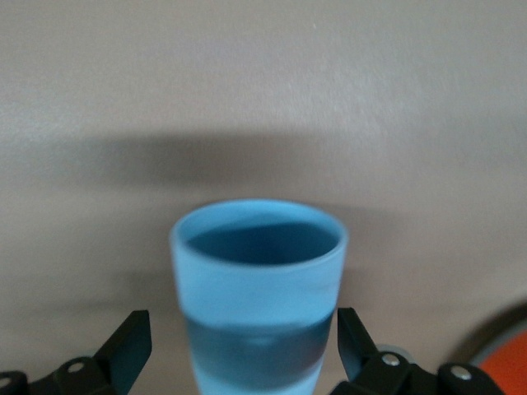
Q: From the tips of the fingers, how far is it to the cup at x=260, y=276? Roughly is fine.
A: Approximately 6cm.
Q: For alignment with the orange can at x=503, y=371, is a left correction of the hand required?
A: no
